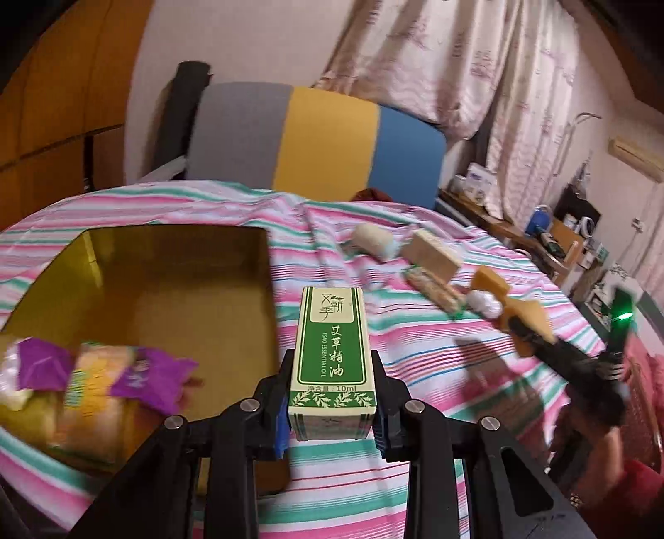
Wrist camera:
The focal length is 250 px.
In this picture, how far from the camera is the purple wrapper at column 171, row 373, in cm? 14.8cm
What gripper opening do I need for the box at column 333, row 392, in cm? 3.0cm
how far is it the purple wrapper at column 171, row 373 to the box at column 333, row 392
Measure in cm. 13.2cm
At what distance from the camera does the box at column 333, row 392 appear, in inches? 3.3in
